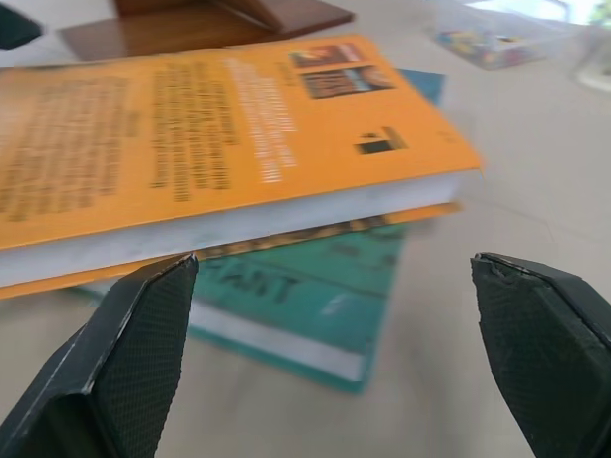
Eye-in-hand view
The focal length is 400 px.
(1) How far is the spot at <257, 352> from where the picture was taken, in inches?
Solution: Around 6.7 inches.
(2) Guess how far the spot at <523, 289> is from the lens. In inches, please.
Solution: 3.1 inches or so.
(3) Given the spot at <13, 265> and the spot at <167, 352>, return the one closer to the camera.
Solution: the spot at <167, 352>
